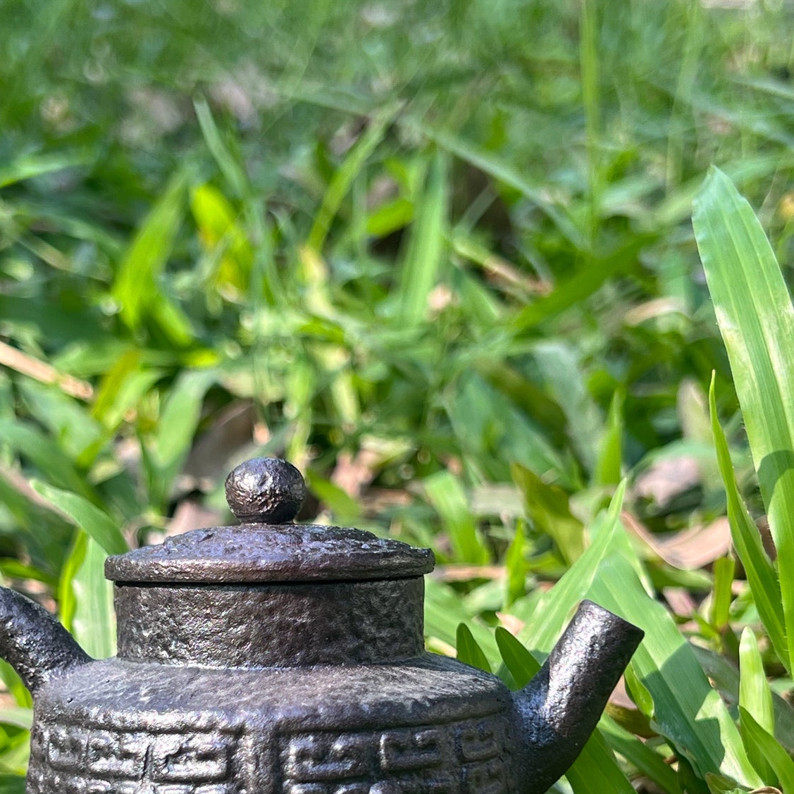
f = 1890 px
the teapot lid near x=268, y=541 to point x=590, y=656 dist (cm)	5.8
distance from camera to the teapot lid near x=268, y=541 (cm)	30.9
depth of point x=692, y=702 (cm)	35.8
